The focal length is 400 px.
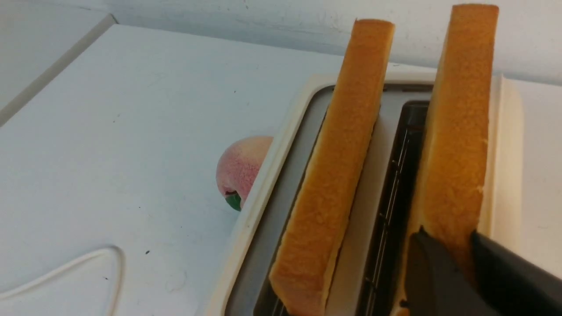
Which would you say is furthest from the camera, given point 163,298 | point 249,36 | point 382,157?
point 249,36

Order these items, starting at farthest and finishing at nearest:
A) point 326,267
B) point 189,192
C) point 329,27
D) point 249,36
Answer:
point 249,36, point 329,27, point 189,192, point 326,267

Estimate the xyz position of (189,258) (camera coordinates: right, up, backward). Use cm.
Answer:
(-10.2, -9.5, -40.6)

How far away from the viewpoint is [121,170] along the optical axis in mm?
515

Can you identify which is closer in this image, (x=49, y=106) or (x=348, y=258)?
(x=348, y=258)

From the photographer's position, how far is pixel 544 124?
1.256 feet

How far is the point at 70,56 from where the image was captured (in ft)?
2.504

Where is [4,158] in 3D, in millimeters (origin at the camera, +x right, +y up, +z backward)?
(-431, 10, -604)

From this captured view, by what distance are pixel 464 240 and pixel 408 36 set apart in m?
0.426

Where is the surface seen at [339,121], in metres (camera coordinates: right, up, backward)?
(0.021, 0.018, -0.165)

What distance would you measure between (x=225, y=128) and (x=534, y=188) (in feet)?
1.130

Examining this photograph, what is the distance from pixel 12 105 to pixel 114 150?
1.012 feet

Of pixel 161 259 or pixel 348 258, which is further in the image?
pixel 161 259

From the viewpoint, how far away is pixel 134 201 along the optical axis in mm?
476

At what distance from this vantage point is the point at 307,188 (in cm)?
15.2

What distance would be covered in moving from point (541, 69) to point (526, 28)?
51 millimetres

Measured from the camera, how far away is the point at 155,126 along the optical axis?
0.553 metres

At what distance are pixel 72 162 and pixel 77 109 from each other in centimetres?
12.3

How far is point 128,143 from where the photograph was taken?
1.789 feet

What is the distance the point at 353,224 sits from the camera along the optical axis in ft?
0.600

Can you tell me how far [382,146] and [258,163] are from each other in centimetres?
17.5

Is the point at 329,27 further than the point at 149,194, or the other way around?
the point at 329,27

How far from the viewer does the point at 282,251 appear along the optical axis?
14.0cm
